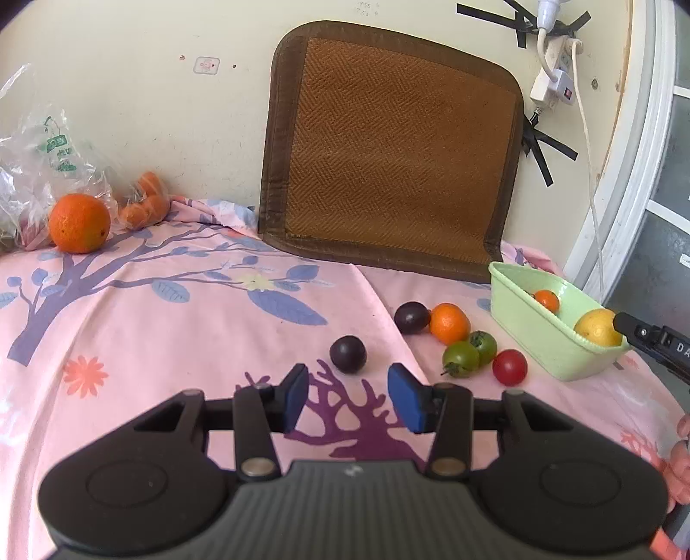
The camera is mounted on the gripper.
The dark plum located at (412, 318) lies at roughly 258 millimeters from the camera.
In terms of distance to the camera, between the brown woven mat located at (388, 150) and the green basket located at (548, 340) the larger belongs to the brown woven mat.
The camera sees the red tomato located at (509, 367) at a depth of 224 millimeters.
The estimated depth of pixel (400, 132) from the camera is 398 millimeters.
